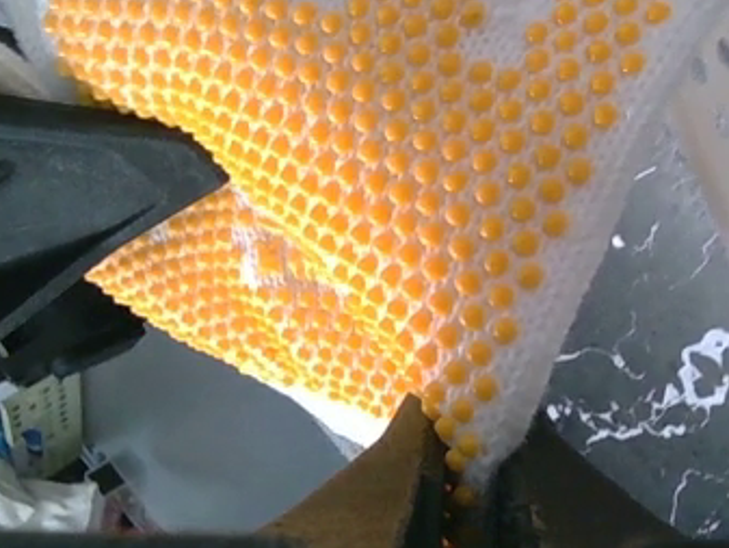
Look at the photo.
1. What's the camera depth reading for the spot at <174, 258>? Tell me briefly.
Approximately 167 millimetres.
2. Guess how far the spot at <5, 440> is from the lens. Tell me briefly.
871 millimetres.
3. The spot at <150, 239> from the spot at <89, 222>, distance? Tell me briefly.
Approximately 11 millimetres.
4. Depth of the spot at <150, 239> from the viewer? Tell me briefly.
The camera is 170 millimetres from the spot at <150, 239>.
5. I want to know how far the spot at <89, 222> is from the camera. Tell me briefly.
It's roughly 163 millimetres from the lens.
